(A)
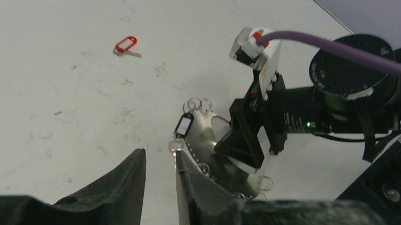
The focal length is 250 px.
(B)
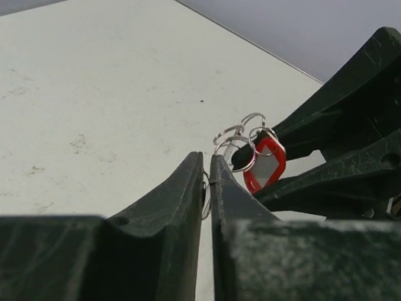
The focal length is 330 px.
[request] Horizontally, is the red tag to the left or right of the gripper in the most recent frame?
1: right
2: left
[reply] 1
